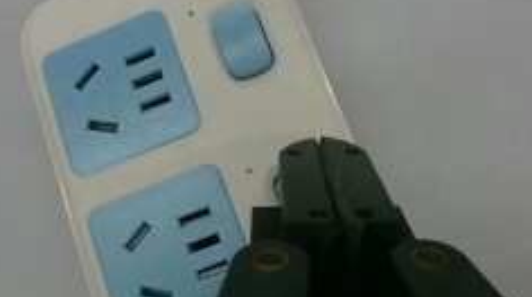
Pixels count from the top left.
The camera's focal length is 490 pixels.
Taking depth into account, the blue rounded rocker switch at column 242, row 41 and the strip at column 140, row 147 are 0.035 m apart.
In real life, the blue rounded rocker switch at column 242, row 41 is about 0.019 m long.
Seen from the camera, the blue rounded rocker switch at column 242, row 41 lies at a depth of 0.116 m.
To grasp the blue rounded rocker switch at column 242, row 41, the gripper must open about 0.012 m.
